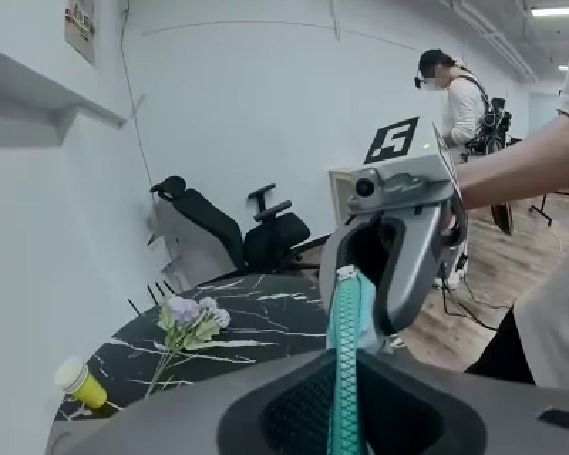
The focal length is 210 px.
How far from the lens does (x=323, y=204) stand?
6.977 ft

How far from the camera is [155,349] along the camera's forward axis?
45.1cm

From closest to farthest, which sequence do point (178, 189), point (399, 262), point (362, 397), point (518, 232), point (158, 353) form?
point (362, 397)
point (399, 262)
point (158, 353)
point (178, 189)
point (518, 232)

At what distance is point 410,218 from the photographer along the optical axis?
14.3cm

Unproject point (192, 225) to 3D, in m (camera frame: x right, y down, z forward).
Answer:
(-0.726, -0.022, 1.714)

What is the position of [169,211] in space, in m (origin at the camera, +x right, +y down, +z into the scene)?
(-0.869, -0.129, 1.619)

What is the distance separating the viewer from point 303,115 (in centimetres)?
182.2

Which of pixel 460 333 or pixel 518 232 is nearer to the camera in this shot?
pixel 460 333

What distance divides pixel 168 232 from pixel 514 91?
5.273 meters

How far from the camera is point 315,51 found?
167.4 cm

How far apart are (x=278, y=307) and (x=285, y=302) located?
2.3cm

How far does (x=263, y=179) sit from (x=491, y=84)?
143.35 inches

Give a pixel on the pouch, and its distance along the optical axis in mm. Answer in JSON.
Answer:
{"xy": [347, 411], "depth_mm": 78}

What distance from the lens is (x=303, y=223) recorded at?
163.2 cm

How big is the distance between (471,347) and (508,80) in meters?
4.300

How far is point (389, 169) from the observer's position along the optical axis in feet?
0.546

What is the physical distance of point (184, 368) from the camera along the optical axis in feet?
1.261

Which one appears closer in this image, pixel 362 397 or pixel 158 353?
pixel 362 397
